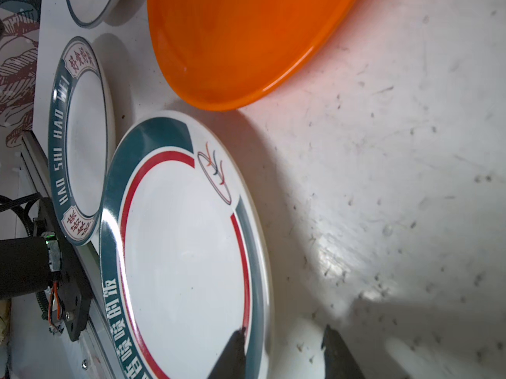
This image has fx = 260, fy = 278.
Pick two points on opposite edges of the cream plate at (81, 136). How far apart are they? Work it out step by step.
Physical size ≈ 17.6 cm
Opposite edges: (77, 244), (85, 40)
Size in pixels = √((85 - 77)² + (244 - 40)²) = 204 px
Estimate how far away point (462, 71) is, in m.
0.075
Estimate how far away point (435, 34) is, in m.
0.079
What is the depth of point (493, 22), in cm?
7.1
